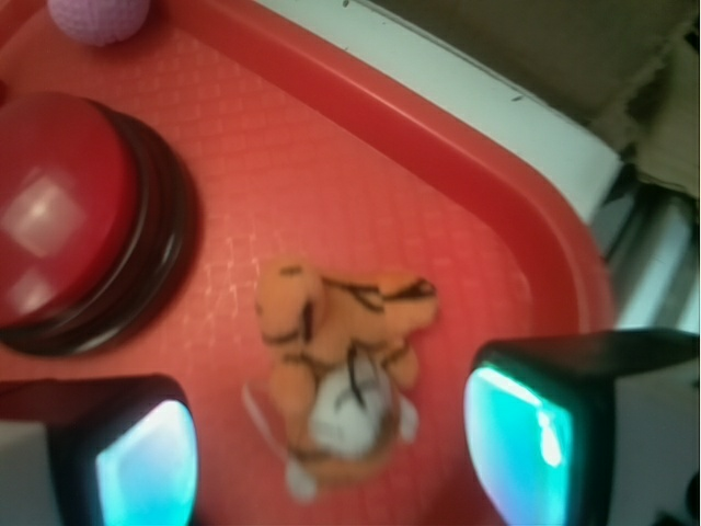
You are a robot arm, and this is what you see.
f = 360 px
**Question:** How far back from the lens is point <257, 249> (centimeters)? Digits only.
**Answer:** 12.5

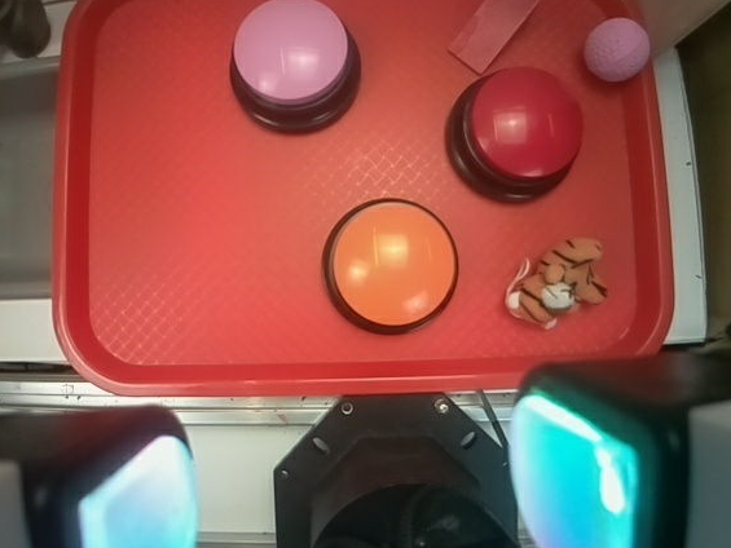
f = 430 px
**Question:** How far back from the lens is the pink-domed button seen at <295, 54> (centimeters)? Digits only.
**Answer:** 26.2

